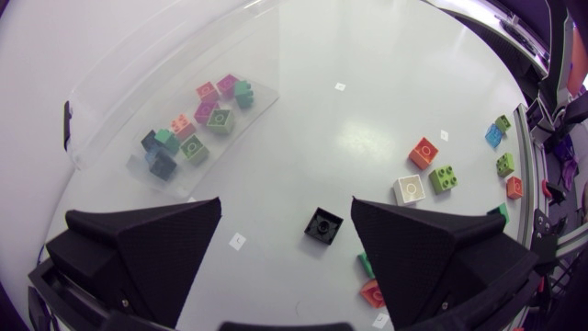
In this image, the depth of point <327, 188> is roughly 25.0 cm.
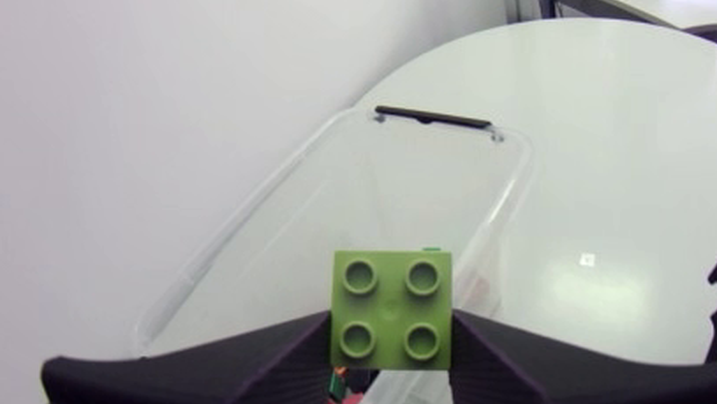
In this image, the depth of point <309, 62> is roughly 65.5 cm.
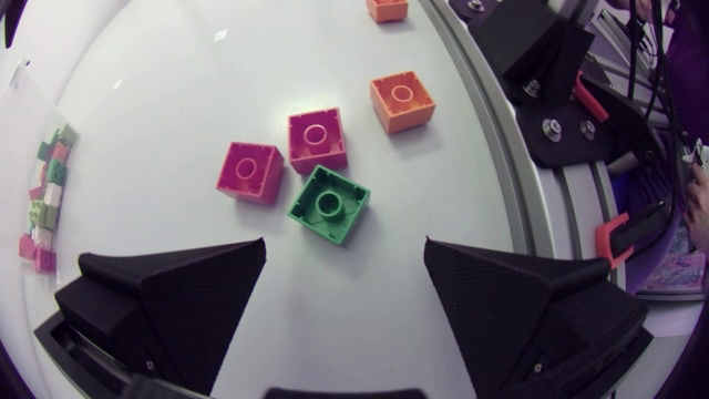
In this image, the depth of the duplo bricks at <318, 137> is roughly 14.9 cm.
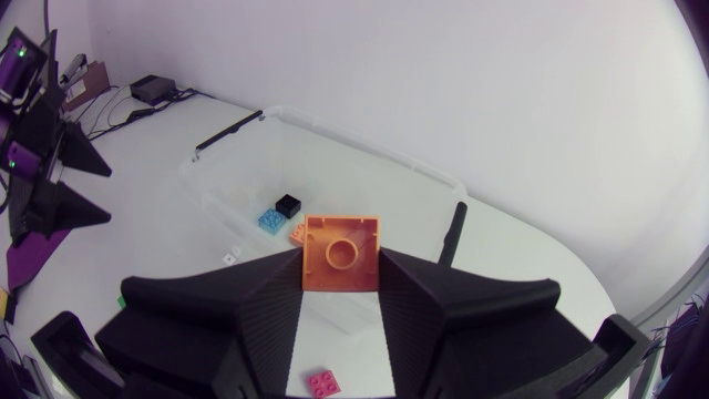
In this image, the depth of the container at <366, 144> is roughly 30.8 cm.
